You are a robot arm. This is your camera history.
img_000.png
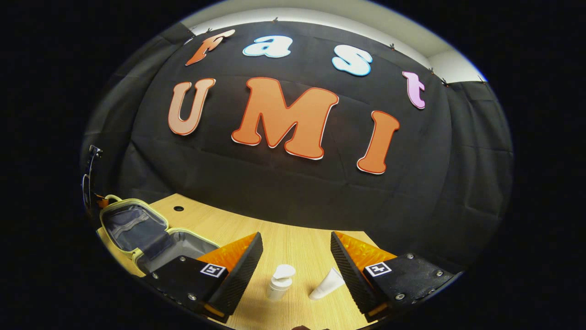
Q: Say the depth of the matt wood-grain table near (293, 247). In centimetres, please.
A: 50.6 cm
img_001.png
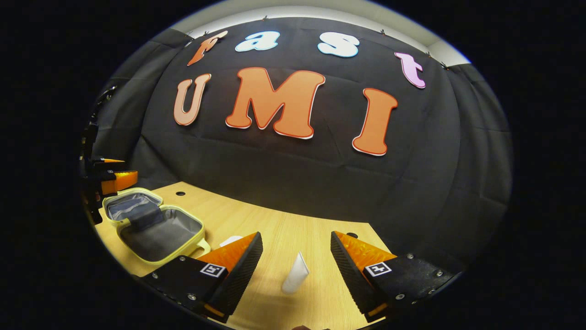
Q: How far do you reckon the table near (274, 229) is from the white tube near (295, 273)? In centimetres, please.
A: 32.3 cm
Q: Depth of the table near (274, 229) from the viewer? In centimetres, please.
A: 51.4 cm
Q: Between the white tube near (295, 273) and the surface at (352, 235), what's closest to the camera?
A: The white tube near (295, 273)
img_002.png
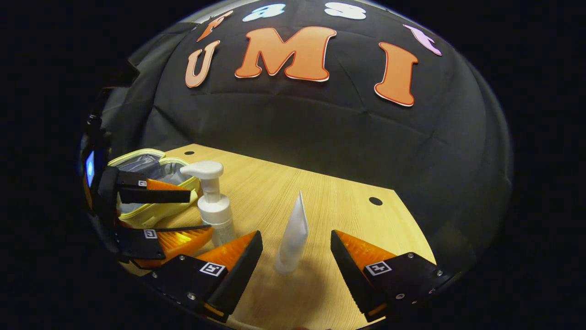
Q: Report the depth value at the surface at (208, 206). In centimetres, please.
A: 15.8 cm
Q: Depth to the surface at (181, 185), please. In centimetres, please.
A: 25.5 cm
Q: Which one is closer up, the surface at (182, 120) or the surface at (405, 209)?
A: The surface at (405, 209)
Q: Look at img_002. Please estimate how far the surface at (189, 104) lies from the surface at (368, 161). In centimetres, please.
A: 89.6 cm
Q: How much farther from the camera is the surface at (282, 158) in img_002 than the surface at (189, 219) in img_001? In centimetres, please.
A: 24.3 cm
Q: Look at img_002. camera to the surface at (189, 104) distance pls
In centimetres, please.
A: 54.6 cm
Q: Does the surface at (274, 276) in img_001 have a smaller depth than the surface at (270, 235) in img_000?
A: Yes
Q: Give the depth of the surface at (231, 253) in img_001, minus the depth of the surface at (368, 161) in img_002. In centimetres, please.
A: -41.3 cm
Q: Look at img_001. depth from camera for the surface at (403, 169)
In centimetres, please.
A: 52.3 cm
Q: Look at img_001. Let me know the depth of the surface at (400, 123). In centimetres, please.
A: 47.4 cm
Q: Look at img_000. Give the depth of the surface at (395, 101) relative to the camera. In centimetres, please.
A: 50.0 cm
